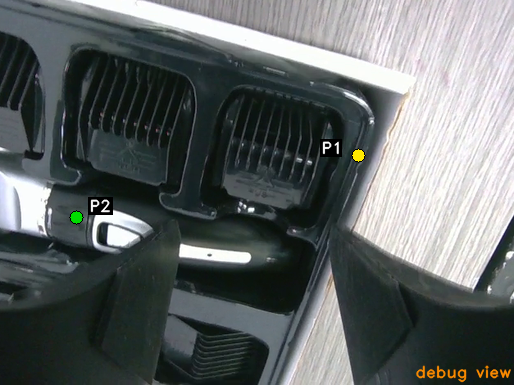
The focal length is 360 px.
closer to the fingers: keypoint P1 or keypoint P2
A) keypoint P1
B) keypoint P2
A) keypoint P1
